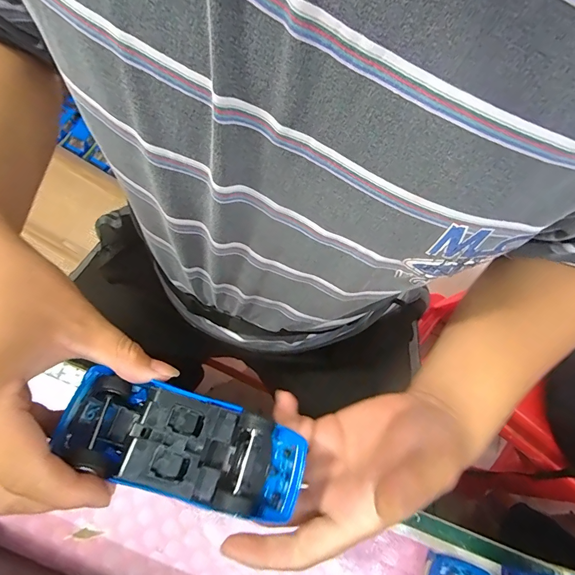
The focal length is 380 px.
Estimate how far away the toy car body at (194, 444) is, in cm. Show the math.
Opposite edges: (63, 411), (302, 479)
True span ≈ 13.7 cm
Apparent span = √((302 − 63)² + (479 − 411)²) = 248 px
Distance from the camera = focal length × true span / apparent span = 380 × 13.7 / 248 = 21.0 cm
